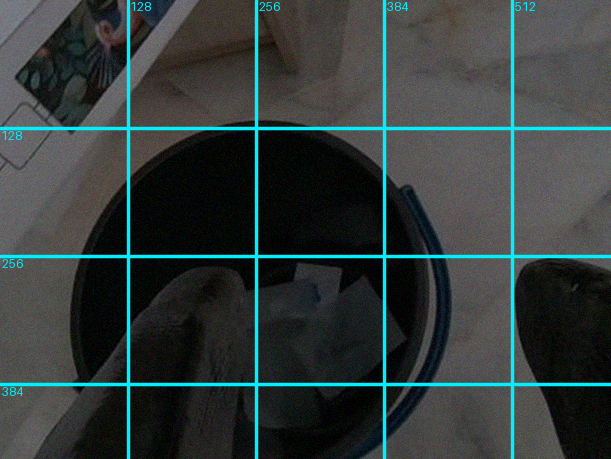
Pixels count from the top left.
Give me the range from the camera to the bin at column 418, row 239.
17.8 inches
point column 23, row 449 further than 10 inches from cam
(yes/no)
yes
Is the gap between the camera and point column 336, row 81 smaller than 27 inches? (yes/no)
no
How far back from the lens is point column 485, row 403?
25.7 inches
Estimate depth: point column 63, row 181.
10.3 inches
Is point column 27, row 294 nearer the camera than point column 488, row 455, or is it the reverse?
point column 488, row 455
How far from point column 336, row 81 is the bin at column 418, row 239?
17.6 inches
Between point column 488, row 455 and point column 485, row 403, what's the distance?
2.1 inches
